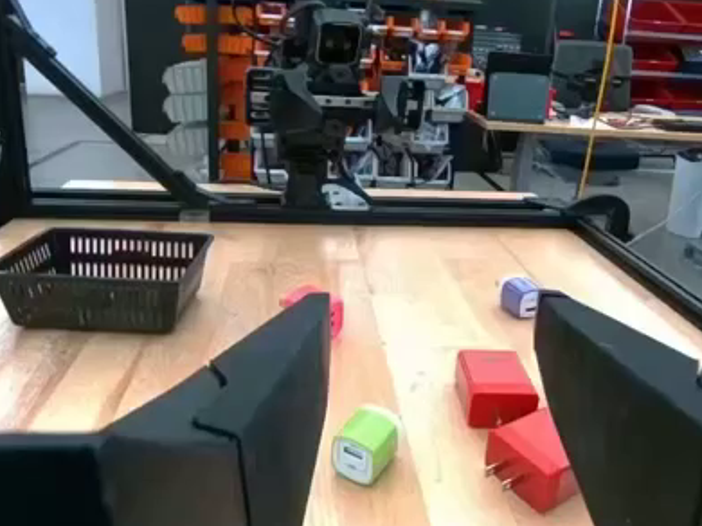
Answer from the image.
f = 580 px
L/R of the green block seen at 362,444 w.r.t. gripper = Left
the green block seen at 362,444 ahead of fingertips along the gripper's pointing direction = 16.4 centimetres
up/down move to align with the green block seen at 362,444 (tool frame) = Down: 17.8 centimetres
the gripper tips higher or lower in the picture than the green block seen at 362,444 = Higher
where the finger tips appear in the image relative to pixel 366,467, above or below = Above
